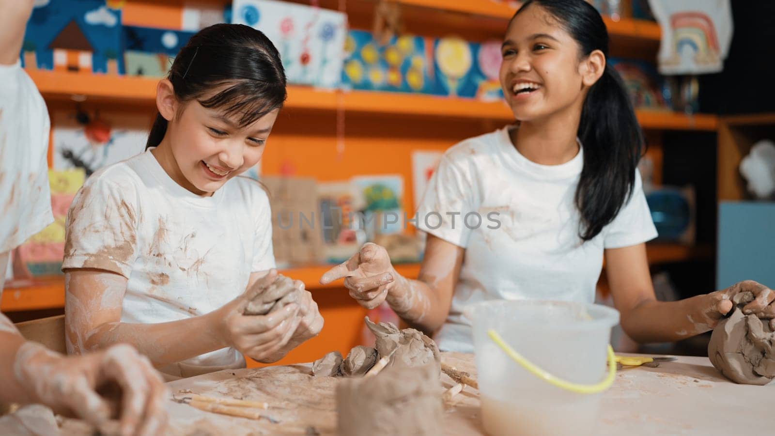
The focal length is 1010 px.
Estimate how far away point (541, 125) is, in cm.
194.4
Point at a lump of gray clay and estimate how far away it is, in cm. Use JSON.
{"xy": [391, 402], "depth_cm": 117.7}
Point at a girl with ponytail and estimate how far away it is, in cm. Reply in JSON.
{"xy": [187, 223], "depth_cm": 163.9}
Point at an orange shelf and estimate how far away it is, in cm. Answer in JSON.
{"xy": [325, 98], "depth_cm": 246.2}
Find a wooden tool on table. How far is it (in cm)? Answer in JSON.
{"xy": [227, 406], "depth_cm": 132.9}
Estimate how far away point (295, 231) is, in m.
2.571
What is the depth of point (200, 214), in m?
1.663
